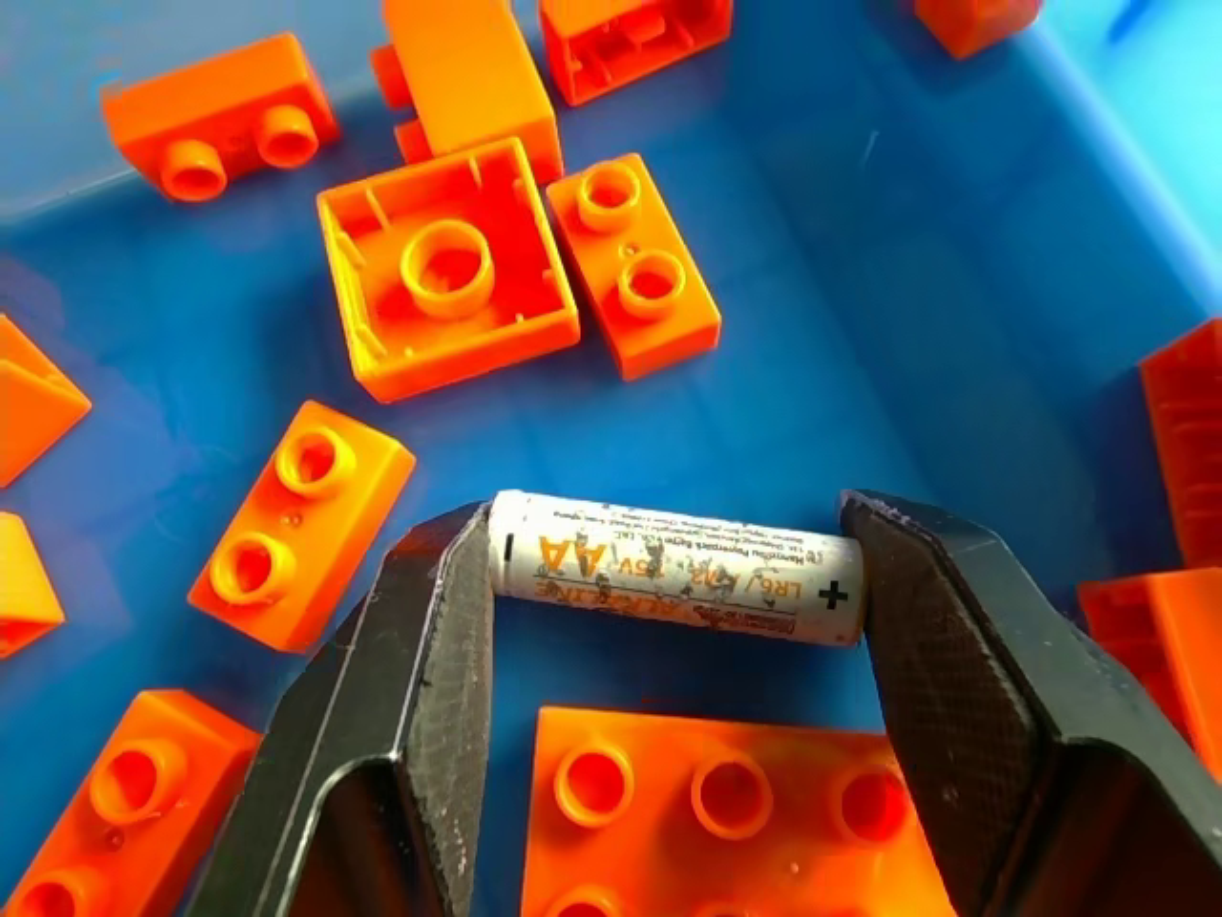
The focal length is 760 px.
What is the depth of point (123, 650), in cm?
10.9
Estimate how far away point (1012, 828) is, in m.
0.06
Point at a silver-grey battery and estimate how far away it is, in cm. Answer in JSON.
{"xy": [673, 572], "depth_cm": 9.4}
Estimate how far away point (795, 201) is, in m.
0.12
